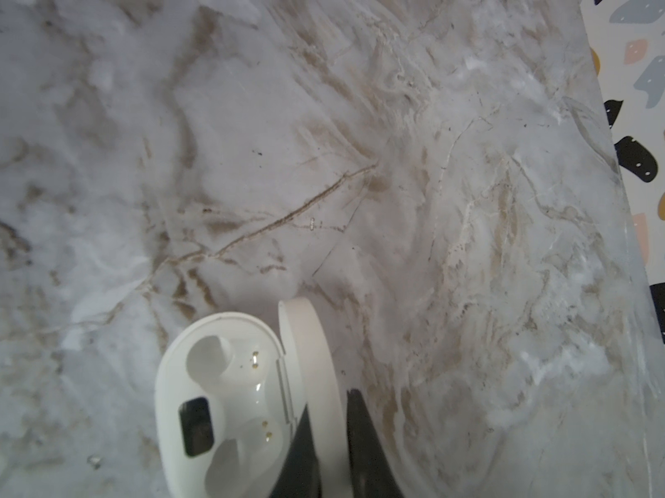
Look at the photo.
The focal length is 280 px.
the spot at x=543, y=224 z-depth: 19.8 cm.
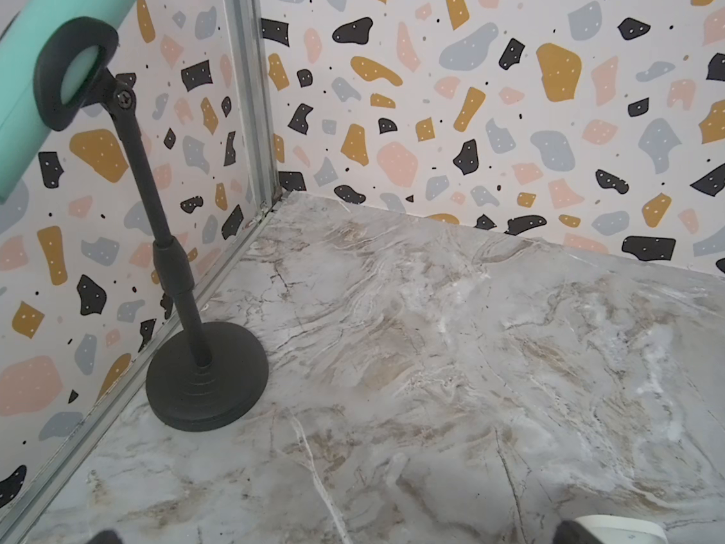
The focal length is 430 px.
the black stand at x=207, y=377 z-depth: 38.2 cm.
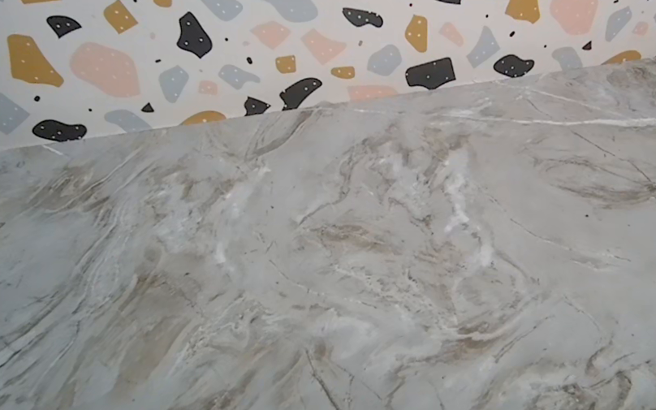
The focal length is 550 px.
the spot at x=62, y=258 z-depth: 50.0 cm.
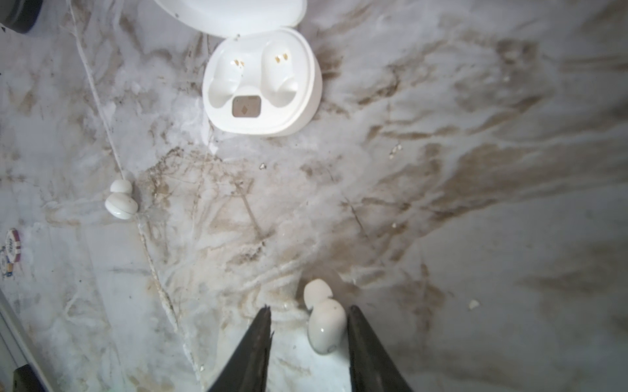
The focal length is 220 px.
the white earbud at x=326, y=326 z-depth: 8.9 cm.
